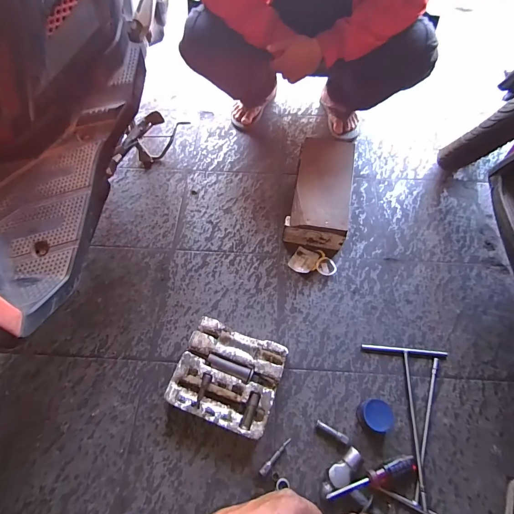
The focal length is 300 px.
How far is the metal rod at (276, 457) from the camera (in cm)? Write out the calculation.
Edges: (290, 437), (261, 476)
Actual size ≈ 9.8 cm
Apparent size = √((290 - 261)² + (476 - 437)²) = 49 px
Depth = focal length × actual size / apparent size = 300 × 9.8 / 49 = 60.0 cm
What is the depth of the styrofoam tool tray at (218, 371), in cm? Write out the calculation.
Edges: (180, 358), (275, 397)
Actual size ≈ 22.8 cm
Apparent size = √((275 - 180)² + (397 - 358)²) = 103 px
Depth = focal length × actual size / apparent size = 300 × 22.8 / 103 = 66.4 cm
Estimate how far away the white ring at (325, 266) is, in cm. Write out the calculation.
Edges: (315, 267), (336, 267)
Actual size ≈ 5.7 cm
Apparent size = 336 - 315 = 21 px
Depth = focal length × actual size / apparent size = 300 × 5.7 / 21 = 81.4 cm
